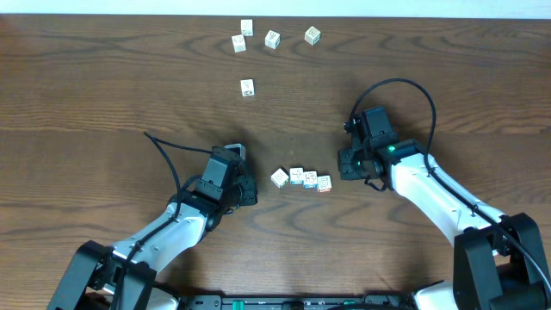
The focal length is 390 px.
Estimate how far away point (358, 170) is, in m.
0.774
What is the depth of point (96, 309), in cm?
45.2
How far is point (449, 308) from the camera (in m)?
0.572
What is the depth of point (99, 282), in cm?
48.0
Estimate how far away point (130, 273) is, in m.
0.441
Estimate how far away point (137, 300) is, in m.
0.432
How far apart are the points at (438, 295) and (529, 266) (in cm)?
18.4
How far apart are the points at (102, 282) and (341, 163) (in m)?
0.491
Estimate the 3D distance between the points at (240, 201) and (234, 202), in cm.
3.5
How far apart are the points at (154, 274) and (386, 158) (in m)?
0.378
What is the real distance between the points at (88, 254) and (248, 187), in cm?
39.1
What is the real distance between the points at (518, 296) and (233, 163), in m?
0.456
